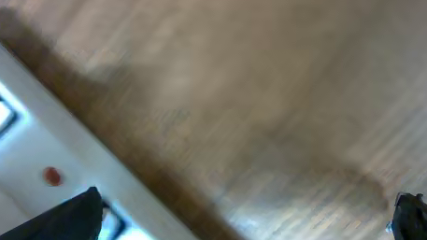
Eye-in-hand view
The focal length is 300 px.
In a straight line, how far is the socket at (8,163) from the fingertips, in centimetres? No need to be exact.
8 cm
